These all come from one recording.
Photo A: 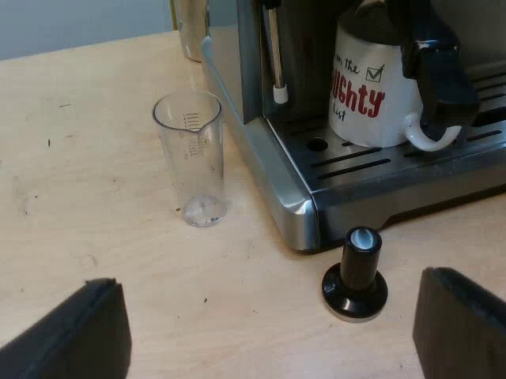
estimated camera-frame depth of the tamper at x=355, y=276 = 33.9 cm
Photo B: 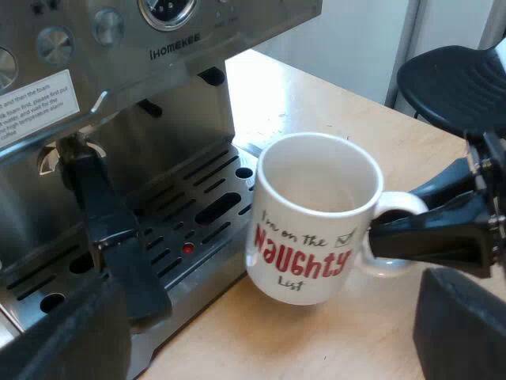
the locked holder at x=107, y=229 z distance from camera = 24.1 cm
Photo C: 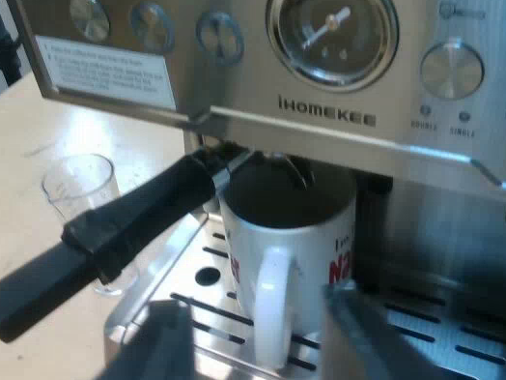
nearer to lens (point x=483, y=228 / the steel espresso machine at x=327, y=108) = the steel espresso machine at x=327, y=108
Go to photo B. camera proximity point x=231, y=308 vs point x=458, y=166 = point x=458, y=166
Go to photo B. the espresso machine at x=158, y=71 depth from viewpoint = 28.2 cm
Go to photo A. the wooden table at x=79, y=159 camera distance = 49.9 cm
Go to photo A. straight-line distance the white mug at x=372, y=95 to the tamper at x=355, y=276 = 14.1 cm
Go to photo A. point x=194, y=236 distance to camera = 42.1 cm
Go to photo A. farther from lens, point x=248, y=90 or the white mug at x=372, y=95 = point x=248, y=90
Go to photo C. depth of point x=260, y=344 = 31.7 cm
